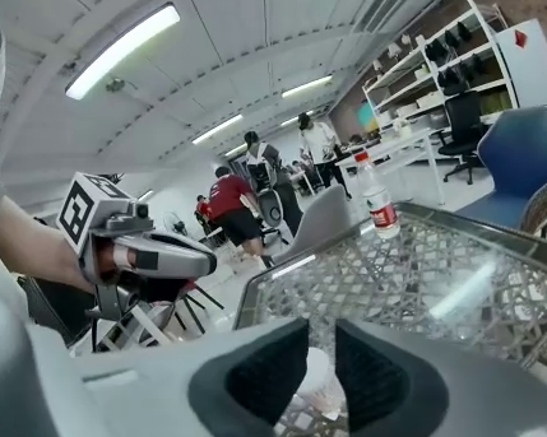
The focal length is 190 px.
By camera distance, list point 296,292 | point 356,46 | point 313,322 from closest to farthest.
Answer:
1. point 313,322
2. point 296,292
3. point 356,46

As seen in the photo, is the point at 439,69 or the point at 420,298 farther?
the point at 439,69

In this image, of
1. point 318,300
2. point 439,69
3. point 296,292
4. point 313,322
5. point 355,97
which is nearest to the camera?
point 313,322

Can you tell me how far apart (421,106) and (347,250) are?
3324 mm

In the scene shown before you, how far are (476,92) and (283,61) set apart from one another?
3.192m

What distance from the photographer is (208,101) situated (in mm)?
3440

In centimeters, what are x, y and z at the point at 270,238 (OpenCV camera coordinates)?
(-5.4, 38.1, 361.0)

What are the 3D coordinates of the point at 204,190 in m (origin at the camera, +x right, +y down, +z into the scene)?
(-1.910, -0.766, 5.320)

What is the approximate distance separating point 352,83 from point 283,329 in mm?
5862

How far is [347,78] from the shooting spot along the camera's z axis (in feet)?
13.967

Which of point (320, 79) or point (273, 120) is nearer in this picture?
point (320, 79)

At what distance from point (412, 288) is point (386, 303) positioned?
0.181ft

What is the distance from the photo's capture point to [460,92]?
1.387 meters

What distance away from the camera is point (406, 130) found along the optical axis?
1477 mm

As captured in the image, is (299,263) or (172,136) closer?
(299,263)

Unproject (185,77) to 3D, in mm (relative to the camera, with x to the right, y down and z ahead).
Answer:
(-1395, -2054, 2464)

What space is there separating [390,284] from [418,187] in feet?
8.320

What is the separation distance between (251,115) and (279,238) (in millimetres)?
3469

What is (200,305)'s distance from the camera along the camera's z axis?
2428mm

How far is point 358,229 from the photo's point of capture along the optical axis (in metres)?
0.574

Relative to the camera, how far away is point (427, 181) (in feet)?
6.919

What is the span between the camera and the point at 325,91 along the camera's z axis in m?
4.704

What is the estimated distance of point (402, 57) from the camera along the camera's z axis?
222.8 cm
